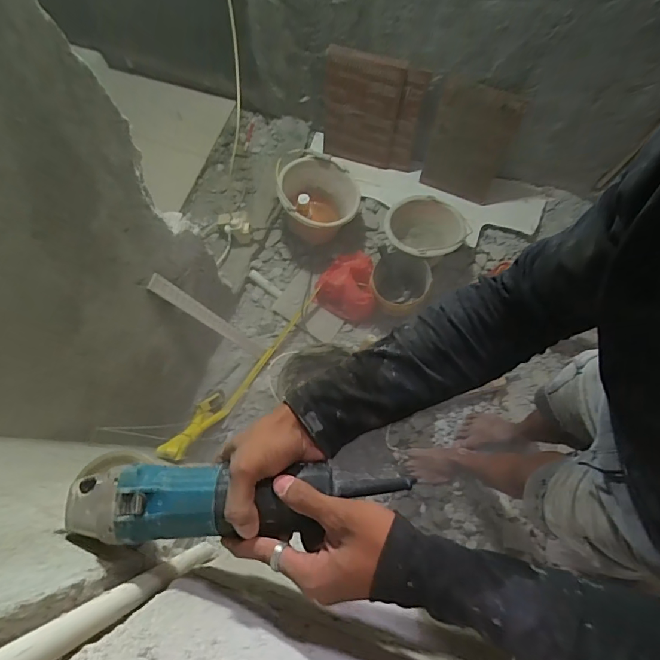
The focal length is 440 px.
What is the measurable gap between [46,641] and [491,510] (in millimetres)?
1233

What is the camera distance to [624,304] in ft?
0.94

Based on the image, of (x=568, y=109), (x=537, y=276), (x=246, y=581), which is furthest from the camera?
(x=568, y=109)

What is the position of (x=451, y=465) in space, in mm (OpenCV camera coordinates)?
(356, 398, 1278)

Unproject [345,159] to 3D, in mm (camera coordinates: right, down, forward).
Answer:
(53, -596, 1520)

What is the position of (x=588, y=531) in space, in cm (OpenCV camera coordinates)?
(37.7, 29.4, 63.4)

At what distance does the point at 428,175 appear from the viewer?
1522 millimetres

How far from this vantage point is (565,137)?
1.28 metres

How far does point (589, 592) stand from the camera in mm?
318

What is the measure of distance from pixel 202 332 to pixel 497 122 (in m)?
1.06

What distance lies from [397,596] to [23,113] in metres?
0.67

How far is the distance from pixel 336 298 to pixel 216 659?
45.30 inches

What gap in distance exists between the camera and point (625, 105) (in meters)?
1.14

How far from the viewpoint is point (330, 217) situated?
60.23 inches

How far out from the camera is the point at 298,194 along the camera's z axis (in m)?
1.43

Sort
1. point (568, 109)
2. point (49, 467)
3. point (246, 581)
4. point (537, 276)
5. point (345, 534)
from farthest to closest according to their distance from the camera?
point (568, 109) → point (49, 467) → point (246, 581) → point (537, 276) → point (345, 534)

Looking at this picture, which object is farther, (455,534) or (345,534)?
(455,534)

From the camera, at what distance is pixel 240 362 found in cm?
140.0

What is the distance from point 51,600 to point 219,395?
3.443 ft

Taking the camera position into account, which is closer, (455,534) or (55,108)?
(55,108)

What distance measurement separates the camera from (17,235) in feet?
1.95

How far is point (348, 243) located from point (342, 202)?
139 millimetres

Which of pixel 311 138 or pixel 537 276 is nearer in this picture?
pixel 537 276
